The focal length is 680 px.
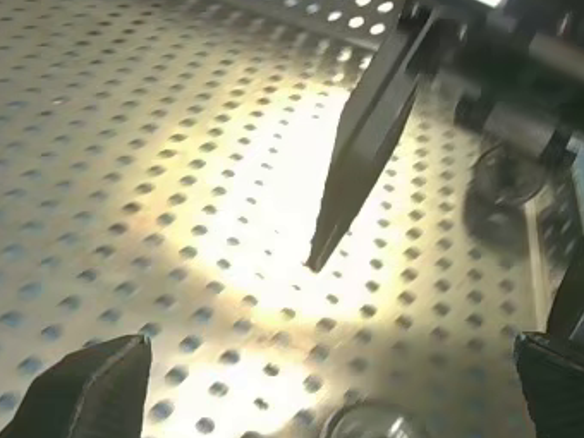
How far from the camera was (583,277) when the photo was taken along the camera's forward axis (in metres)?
0.17

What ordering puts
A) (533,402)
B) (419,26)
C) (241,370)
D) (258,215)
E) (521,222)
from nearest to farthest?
(533,402) < (419,26) < (241,370) < (258,215) < (521,222)

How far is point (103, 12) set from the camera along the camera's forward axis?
0.41m

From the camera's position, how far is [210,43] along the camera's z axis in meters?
0.41

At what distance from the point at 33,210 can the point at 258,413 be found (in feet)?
0.40

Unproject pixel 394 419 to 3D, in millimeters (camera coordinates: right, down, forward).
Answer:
(31, 61, 198)

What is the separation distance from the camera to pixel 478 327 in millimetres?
285

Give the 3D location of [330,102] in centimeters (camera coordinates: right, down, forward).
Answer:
(2.2, -6.5, 39.1)

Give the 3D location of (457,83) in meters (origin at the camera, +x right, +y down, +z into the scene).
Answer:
(0.045, -0.036, 0.190)

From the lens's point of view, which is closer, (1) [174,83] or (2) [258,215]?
(2) [258,215]

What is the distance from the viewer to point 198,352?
0.23 metres

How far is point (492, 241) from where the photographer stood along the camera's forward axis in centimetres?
33.4

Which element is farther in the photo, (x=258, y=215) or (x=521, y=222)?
(x=521, y=222)

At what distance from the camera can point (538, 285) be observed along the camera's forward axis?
0.31m

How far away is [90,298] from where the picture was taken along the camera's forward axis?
0.24m

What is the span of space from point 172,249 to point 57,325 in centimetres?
5.9

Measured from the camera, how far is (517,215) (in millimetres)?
357

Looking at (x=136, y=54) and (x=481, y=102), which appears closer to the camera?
(x=481, y=102)

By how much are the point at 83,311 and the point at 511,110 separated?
15.2 centimetres

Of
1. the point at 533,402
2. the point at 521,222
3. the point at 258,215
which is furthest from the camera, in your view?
the point at 521,222

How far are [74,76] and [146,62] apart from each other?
0.142ft

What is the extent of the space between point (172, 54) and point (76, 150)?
4.32 inches

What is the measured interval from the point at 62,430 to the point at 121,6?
0.39 m
